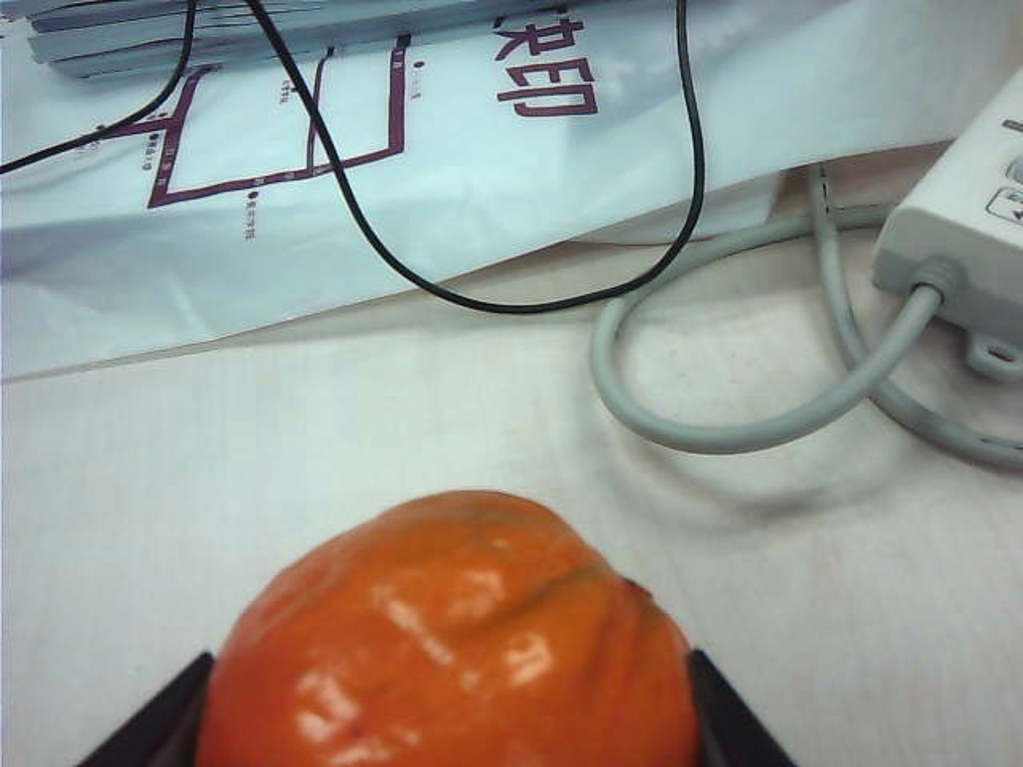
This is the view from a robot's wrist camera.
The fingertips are 8 cm off the work surface.
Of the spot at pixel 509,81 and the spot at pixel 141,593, the spot at pixel 141,593 is lower.
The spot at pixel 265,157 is 3 cm above the work surface.
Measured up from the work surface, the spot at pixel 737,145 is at 4 cm.
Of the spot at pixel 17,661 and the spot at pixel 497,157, the spot at pixel 497,157 is higher.
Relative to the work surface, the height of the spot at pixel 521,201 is 3 cm.
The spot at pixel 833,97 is 4 cm above the work surface.
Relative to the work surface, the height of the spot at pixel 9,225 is 2 cm.
